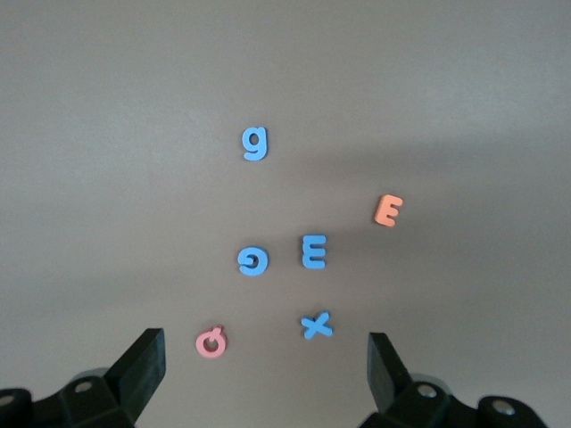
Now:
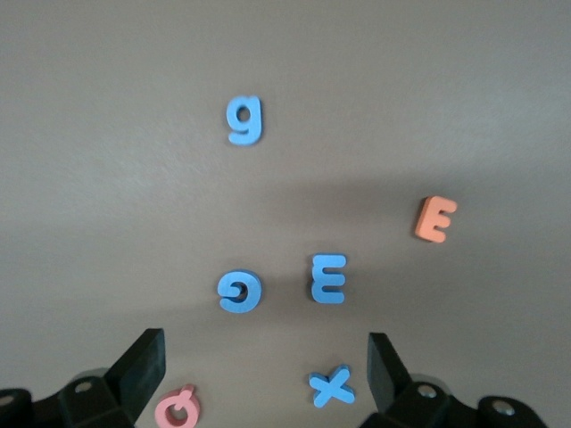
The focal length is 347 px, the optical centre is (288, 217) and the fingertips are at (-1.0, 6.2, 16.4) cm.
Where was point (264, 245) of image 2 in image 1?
[269, 229]
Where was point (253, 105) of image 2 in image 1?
[261, 133]
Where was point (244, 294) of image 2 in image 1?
[255, 263]
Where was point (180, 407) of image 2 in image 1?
[213, 339]
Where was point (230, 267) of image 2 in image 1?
[246, 244]
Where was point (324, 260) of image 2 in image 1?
[311, 239]
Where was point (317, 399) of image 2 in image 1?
[306, 333]
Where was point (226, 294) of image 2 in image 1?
[243, 262]
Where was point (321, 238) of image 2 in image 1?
[309, 223]
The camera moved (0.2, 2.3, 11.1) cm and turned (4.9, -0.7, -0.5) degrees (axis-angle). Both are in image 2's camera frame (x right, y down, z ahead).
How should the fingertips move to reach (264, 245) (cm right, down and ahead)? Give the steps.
Same point in image 1: (269, 229)
Lens distortion: small, but there's too little parallax to triangulate reliably
Estimated depth ≈ 25.8 cm
Right of the camera = (x - centre x) · depth / focal length = (264 - 288) · 25.8 / 347 = -1.8 cm
Down from the camera = (y - centre y) · depth / focal length = (245 - 217) · 25.8 / 347 = 2.1 cm
Offset = (right, down, depth) - fingertips = (-1.8, 2.1, 25.8) - (-1.0, 6.2, 16.4) = (-0.8, -4.1, 9.4) cm
Between the fingers? no
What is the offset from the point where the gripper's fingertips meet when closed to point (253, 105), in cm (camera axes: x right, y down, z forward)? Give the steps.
Same point in image 1: (261, 133)
Lens distortion: small
Without the rotation = (261, 133) rotated by (-4.9, 0.7, 0.5) degrees = (266, 164)
Disparity in y = 164 - 105 = 59 px
Pixels from centre = 164 - 217 = -53 px
Depth = (focal length · move down - pixels from centre · move ahead) / disparity = (347 · 2.3 - (-53) · 11.1) / 59 = (798.1 - (-588.3)) / 59 = 1386.4 / 59 = 23.5 cm
Right of the camera = (x - centre x) · depth / focal length = (253 - 288) · 23.5 / 347 = -2.4 cm
Down from the camera = (y - centre y) · depth / focal length = (105 - 217) · 23.5 / 347 = -7.6 cm
Offset = (right, down, depth) - fingertips = (-2.4, -7.6, 23.5) - (-1.0, 6.2, 16.4) = (-1.4, -13.8, 7.1) cm
Between the fingers? no
